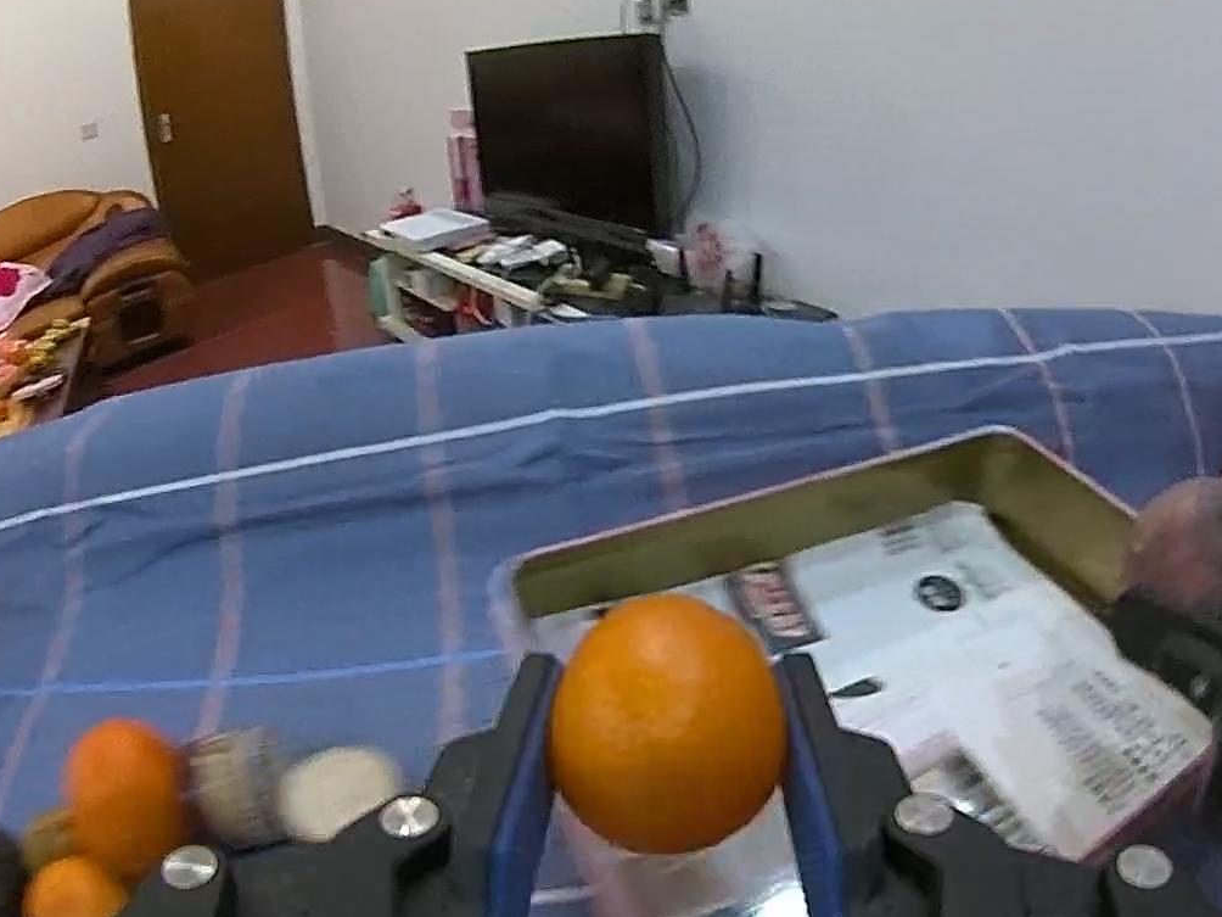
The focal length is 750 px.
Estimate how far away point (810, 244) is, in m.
1.385
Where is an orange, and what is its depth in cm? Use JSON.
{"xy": [670, 734], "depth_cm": 9.4}
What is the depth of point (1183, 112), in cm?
74.6
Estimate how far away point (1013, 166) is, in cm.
100.0
